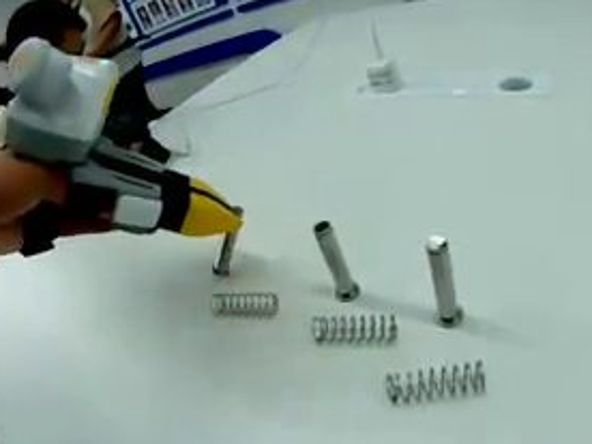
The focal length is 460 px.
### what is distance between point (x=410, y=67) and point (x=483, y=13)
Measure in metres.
0.297 m

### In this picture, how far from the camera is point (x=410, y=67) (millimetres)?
612 mm

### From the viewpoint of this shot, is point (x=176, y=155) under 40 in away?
Yep

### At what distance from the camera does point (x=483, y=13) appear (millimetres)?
749 mm

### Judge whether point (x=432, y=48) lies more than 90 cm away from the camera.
Nope

